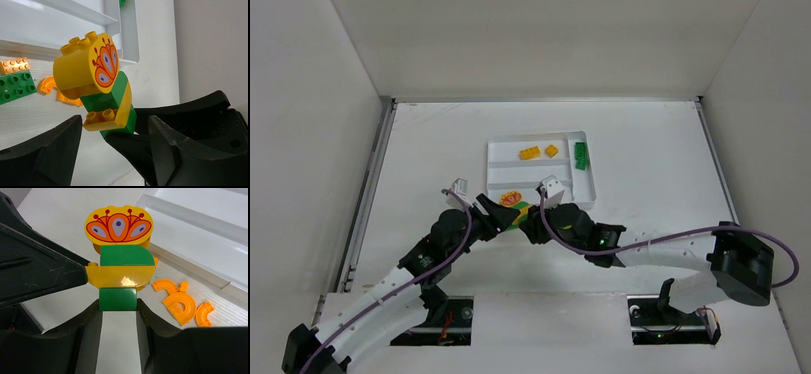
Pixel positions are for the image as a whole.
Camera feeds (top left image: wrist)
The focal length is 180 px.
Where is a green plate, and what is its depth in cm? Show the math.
Pixel: (5, 87)
Edges: (1, 75), (9, 101)
Apparent span = sqrt((9 - 1)**2 + (101 - 75)**2) = 27 px
True span ~ 3.2 cm
Depth = focal length * true span / apparent span = 180 * 3.2 / 27 = 21.3 cm
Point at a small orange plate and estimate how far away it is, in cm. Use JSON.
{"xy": [14, 65], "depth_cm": 21.9}
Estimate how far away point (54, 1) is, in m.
0.26
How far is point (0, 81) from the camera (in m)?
0.20
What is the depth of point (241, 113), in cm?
18.3
